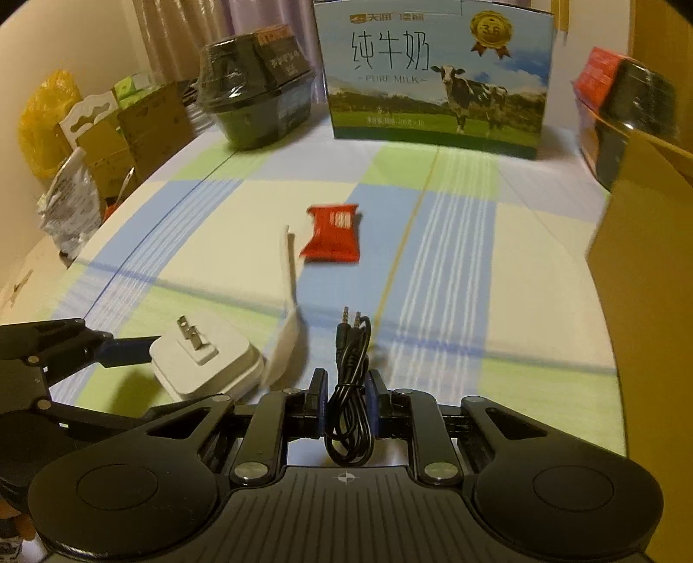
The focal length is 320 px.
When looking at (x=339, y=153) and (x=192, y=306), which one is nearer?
(x=192, y=306)

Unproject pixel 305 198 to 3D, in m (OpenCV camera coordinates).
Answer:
(-0.041, -0.105, 0.322)

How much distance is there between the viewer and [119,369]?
0.704 feet

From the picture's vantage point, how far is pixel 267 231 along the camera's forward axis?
0.295 metres

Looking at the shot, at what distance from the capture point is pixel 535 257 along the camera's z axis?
0.237 meters

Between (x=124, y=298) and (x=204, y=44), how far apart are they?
1.530 m

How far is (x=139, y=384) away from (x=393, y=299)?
203 millimetres

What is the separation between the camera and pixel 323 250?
0.832 ft

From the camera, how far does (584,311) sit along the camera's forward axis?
198mm

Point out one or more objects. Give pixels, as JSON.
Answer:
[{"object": "bundled black audio cable", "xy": [349, 390]}]

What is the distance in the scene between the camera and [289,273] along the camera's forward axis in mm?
256

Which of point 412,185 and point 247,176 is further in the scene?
point 247,176

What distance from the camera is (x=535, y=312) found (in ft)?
0.675

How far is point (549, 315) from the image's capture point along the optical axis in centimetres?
20.2

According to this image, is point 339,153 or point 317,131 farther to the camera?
point 317,131

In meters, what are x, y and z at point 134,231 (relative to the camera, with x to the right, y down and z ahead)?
(-0.264, -0.086, 0.338)

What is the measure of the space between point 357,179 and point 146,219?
268mm

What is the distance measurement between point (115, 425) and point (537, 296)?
10.64 inches
